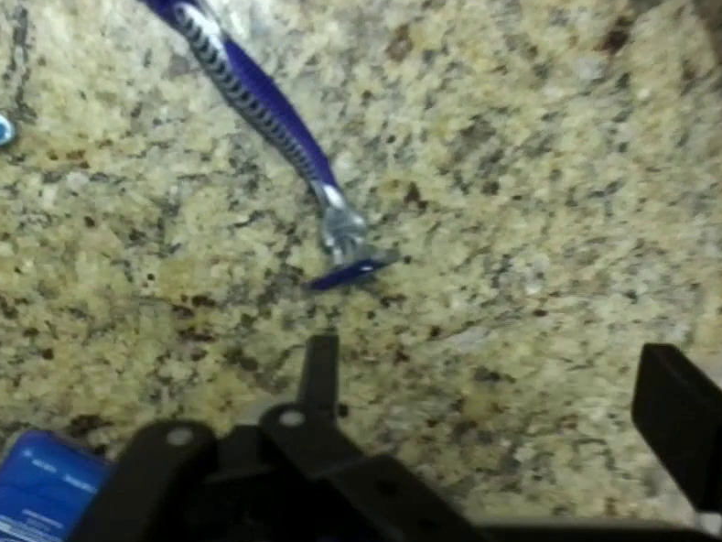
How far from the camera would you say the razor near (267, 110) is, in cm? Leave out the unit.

24.3

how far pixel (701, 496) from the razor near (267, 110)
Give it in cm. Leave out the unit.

18.2

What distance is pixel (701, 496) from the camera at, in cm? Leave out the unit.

13.3

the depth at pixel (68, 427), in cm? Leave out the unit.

24.7

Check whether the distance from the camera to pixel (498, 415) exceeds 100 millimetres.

Yes

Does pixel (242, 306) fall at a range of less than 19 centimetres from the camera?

No

